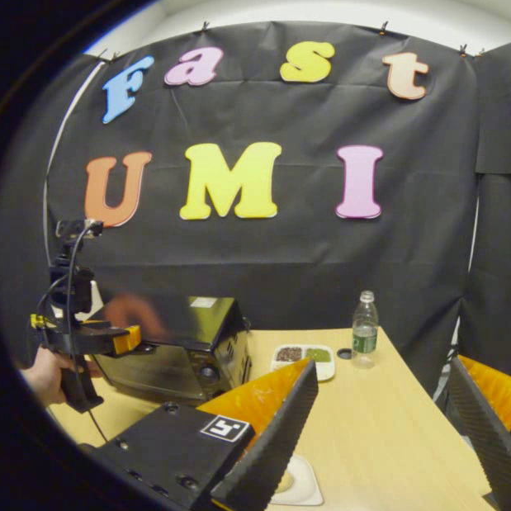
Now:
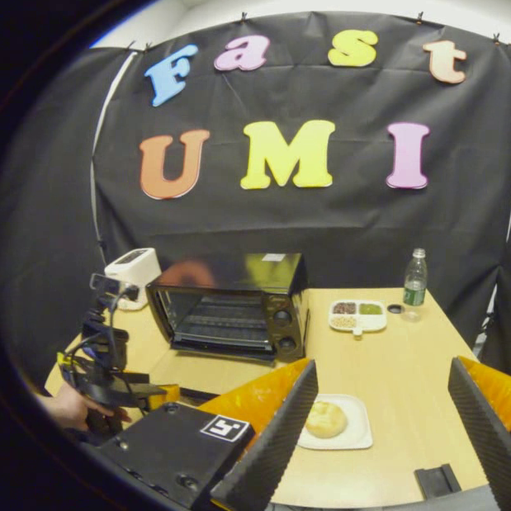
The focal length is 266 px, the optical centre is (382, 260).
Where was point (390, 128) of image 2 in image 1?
[340, 151]
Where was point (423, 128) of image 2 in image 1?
[375, 151]
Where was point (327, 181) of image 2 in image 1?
[271, 211]
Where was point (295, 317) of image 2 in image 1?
[225, 371]
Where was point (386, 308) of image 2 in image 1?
[335, 353]
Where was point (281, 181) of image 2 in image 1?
[221, 211]
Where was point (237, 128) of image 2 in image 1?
[179, 151]
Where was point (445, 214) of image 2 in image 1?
[401, 245]
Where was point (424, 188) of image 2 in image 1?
[377, 218]
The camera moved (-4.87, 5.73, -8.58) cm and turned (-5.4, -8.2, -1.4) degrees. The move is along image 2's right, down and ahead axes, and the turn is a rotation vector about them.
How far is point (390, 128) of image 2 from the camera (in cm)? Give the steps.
Same point in image 1: (340, 151)
Lens distortion: too large to triangulate
Depth ≈ 95.8 cm
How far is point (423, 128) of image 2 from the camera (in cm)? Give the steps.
Same point in image 1: (375, 151)
Lens distortion: too large to triangulate
Depth ≈ 97.1 cm
